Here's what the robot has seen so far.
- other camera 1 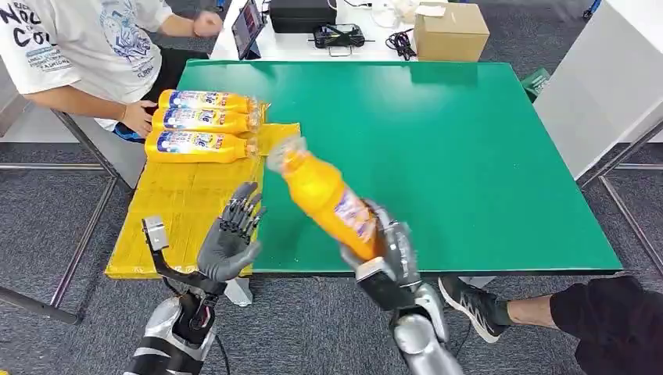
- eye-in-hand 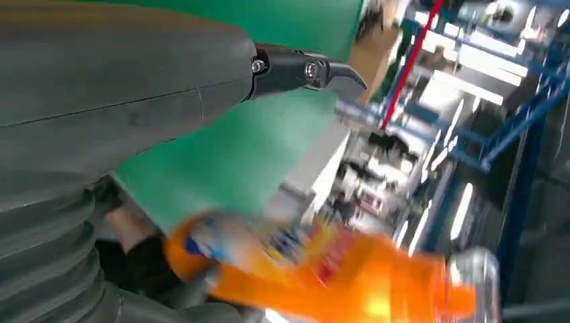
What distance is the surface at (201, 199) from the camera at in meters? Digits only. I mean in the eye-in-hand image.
0.518
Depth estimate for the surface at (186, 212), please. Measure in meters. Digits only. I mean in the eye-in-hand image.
0.491
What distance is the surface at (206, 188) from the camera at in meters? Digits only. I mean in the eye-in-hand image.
0.514
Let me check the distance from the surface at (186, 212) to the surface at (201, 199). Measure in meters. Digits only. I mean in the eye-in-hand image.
0.037
